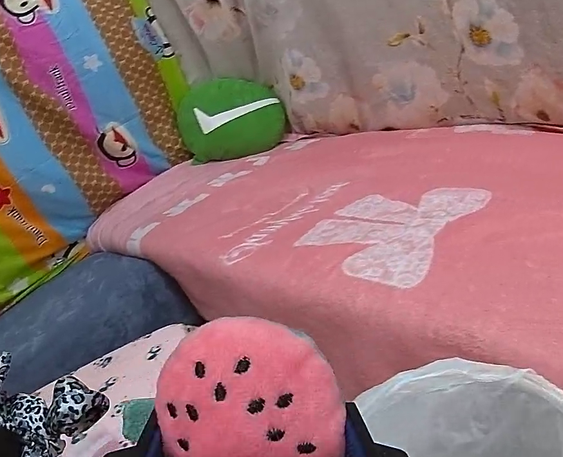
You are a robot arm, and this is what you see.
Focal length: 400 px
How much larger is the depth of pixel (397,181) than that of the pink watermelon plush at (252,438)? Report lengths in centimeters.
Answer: 60.5
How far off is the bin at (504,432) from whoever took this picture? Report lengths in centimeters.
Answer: 30.4
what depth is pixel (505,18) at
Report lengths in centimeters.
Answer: 67.2
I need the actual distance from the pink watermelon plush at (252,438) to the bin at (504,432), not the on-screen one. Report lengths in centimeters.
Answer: 33.7
